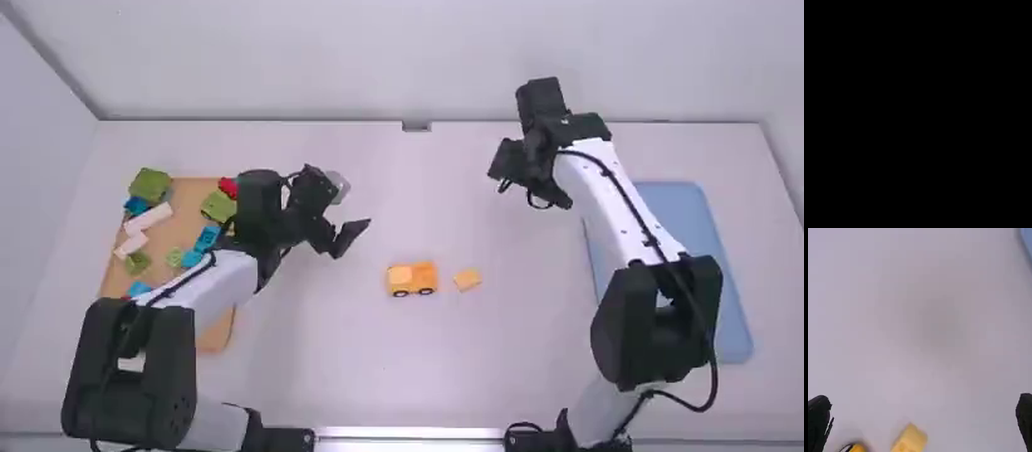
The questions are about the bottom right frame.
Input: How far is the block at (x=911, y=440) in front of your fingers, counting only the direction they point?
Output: 112 millimetres
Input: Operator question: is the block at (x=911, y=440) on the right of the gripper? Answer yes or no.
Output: no
